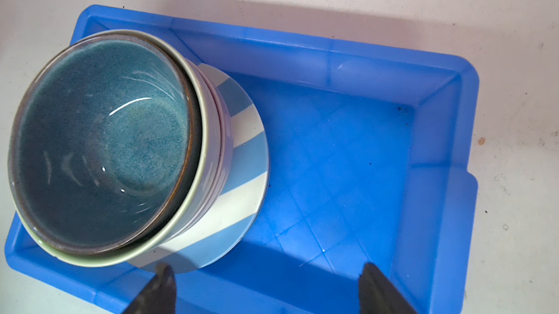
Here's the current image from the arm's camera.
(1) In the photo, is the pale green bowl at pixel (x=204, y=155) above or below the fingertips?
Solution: Above
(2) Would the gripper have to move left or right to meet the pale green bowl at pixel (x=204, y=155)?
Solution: left
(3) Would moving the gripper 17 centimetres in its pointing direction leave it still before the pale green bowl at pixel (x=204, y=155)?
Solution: Nope
